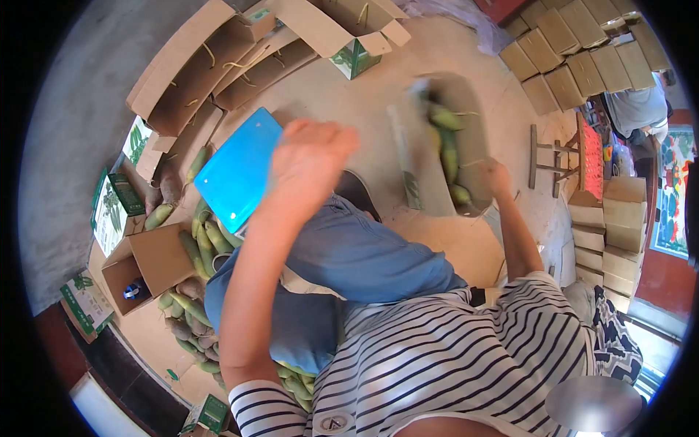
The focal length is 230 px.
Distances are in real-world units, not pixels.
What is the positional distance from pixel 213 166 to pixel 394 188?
58.5 cm

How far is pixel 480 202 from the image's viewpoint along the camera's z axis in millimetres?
519

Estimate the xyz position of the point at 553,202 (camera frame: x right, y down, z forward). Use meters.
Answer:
(1.014, -0.074, 0.778)

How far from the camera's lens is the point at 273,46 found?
49.3cm

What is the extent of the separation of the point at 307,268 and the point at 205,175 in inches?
20.84

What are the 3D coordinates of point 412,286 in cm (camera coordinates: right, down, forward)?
(11.0, 12.0, 37.2)

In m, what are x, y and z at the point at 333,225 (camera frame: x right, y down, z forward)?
(-0.022, 0.009, 0.303)

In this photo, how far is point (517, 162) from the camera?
0.75m

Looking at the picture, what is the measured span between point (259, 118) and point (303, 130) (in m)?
0.47

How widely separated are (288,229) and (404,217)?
22.71 inches

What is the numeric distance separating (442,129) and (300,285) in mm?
693

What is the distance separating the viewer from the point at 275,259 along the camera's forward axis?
0.712 ft

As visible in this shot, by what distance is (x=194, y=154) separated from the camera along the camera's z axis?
675mm

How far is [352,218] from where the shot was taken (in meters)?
0.33

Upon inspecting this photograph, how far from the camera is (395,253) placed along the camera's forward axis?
1.197 ft

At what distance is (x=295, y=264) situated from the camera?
29.2cm

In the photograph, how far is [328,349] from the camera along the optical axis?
0.36 m

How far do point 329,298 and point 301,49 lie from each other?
80.9cm
